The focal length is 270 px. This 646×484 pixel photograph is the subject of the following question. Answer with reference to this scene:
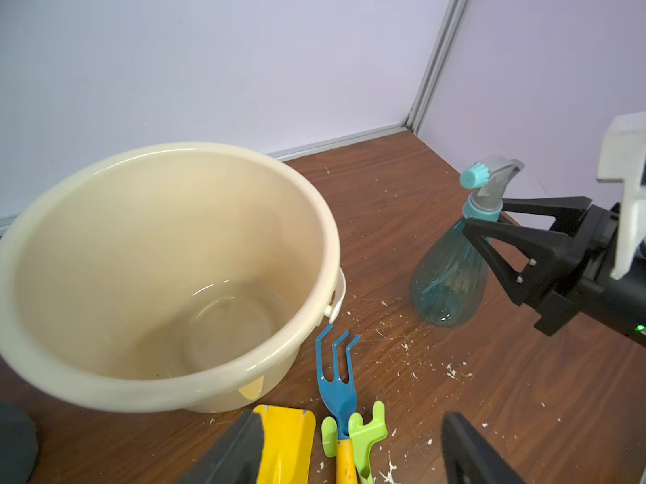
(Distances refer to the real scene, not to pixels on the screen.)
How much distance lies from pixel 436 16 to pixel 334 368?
0.700 meters

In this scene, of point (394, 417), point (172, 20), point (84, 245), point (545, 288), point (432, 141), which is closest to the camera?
point (545, 288)

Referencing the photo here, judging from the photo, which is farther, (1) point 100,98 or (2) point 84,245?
(1) point 100,98

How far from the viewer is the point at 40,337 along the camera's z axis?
168 mm

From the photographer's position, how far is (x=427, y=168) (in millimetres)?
613

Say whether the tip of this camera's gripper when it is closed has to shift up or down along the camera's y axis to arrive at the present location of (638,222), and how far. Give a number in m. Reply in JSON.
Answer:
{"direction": "up", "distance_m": 0.068}

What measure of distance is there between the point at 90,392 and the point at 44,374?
0.089 feet

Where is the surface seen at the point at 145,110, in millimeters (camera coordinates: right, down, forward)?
(-258, -179, 439)

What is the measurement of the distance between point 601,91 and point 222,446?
68.3 centimetres

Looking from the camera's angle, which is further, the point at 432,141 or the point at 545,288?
the point at 432,141

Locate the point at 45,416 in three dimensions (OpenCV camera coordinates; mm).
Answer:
(-273, 161, 284)

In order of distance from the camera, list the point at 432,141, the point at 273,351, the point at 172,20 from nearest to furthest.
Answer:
the point at 273,351 < the point at 172,20 < the point at 432,141

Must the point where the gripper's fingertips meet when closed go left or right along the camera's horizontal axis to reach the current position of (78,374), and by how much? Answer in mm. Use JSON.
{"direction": "left", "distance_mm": 134}

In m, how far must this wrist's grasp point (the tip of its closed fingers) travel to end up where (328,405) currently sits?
0.205

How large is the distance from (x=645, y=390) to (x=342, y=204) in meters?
0.553

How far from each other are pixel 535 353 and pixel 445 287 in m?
0.216

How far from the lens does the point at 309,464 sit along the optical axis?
0.886 ft

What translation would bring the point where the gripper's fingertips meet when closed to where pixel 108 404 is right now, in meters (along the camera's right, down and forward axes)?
(-0.116, 0.020, 0.051)

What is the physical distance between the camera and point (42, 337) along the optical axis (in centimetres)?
17.0

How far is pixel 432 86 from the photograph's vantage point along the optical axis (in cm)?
69.4

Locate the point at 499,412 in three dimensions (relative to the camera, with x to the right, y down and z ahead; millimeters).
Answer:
(228, 206, 318)

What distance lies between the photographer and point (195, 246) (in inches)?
12.66

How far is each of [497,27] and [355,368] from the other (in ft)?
2.210

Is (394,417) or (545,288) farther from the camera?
(394,417)

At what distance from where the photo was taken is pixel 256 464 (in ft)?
0.281

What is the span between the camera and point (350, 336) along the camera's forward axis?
1.176 ft

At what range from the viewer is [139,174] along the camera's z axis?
0.840 feet
